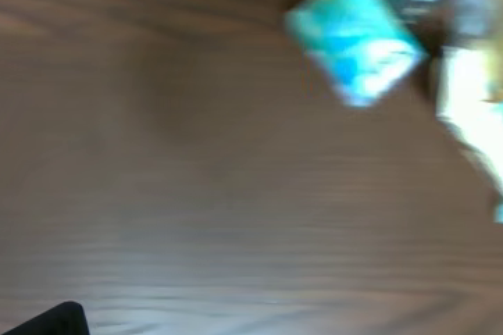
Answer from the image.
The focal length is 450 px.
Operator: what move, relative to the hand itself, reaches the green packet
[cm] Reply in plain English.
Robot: To get to the green packet: 2.8 cm right, 3.0 cm up and 22.0 cm forward.
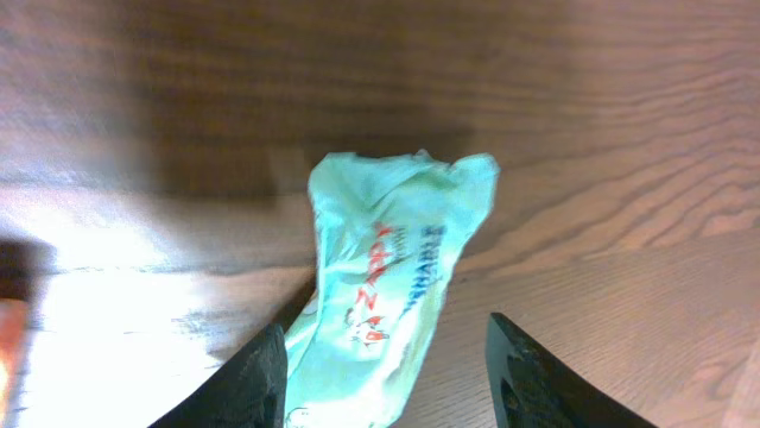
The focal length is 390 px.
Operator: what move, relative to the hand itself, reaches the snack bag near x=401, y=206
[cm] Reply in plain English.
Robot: To get to the snack bag: 0.8 cm right, 2.0 cm up and 4.5 cm forward.
